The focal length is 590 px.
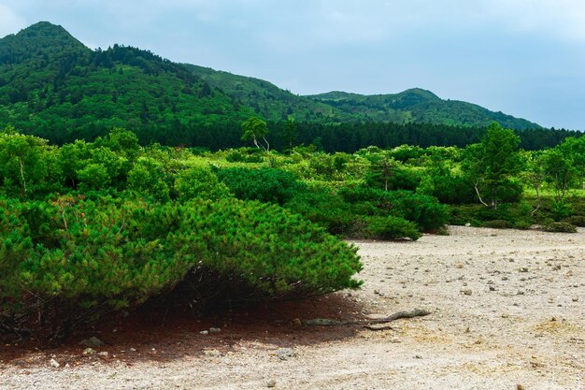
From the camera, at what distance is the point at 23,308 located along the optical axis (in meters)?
4.99

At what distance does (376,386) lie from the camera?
425cm

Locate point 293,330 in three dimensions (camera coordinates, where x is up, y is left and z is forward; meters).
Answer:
(-1.39, -0.01, 6.00)

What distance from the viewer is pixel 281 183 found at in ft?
60.4

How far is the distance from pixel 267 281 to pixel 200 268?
663 mm

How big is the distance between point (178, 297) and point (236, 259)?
0.87 meters

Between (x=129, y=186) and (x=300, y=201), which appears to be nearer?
(x=129, y=186)

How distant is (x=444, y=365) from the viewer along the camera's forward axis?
15.7 feet

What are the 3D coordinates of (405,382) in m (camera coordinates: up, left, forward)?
(-1.38, -0.83, 4.34)

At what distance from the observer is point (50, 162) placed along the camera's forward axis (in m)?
9.48

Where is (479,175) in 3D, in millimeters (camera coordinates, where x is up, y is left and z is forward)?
(757, -7227, 22625)

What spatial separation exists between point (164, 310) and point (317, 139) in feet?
215

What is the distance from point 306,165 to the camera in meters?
36.0

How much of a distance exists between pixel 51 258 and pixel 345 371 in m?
2.48

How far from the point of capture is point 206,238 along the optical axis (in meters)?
5.60

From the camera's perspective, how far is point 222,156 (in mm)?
50344

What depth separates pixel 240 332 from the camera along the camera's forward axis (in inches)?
226

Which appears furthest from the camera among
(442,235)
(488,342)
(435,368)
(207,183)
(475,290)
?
(442,235)

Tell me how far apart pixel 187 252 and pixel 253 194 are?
38.8ft

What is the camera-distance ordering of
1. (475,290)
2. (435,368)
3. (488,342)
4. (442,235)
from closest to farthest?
(435,368) < (488,342) < (475,290) < (442,235)

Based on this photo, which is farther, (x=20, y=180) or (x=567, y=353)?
(x=20, y=180)

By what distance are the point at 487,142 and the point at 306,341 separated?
58.7 ft

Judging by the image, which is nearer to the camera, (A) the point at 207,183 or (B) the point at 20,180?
(B) the point at 20,180
